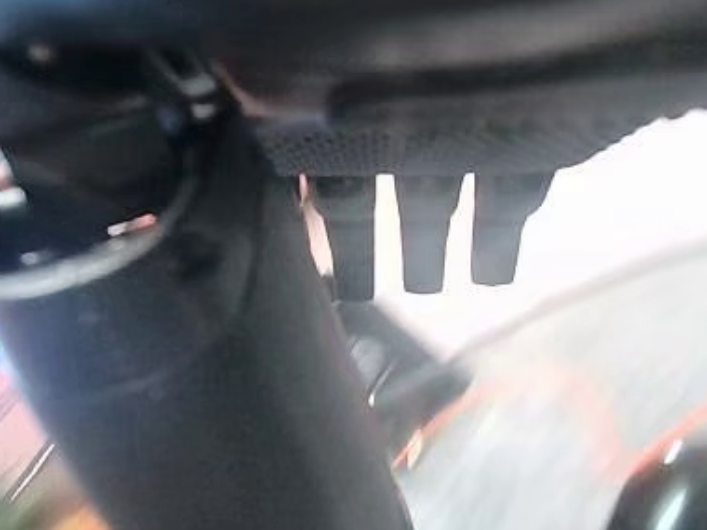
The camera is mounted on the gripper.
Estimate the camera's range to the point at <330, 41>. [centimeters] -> Roughly 5.0 cm
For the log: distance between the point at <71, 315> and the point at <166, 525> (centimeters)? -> Roughly 2.8 cm
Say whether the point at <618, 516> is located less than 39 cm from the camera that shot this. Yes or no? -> Yes
